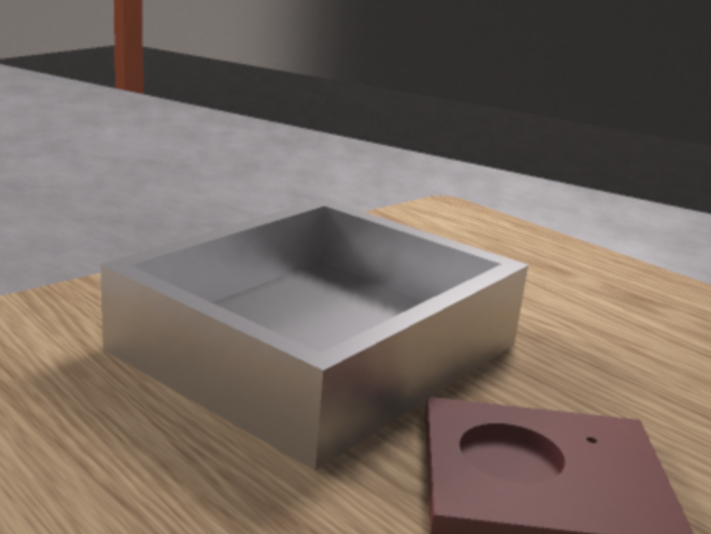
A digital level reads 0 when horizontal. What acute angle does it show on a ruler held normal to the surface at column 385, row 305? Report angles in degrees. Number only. 90
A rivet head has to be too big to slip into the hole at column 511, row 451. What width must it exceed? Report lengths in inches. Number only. 1.5
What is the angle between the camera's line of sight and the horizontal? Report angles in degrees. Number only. 22
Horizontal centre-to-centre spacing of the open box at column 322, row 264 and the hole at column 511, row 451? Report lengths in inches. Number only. 4.5
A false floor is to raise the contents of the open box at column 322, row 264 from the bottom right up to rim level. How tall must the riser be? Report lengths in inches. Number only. 1.3
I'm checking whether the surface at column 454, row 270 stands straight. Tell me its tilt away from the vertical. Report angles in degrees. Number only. 0
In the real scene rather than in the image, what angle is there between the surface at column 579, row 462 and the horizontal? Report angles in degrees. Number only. 0
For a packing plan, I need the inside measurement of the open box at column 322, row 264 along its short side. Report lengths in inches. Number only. 4.2
